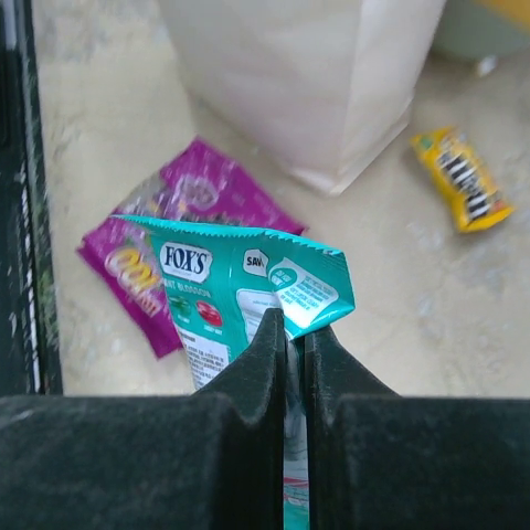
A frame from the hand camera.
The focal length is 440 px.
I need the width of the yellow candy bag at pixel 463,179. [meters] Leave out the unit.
0.051
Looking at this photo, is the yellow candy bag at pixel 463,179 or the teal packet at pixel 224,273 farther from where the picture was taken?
yellow candy bag
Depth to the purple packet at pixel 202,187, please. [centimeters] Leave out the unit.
39.7
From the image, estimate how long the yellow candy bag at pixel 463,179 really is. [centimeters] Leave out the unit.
11.4
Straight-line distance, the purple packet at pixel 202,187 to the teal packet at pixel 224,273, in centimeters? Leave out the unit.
25.4
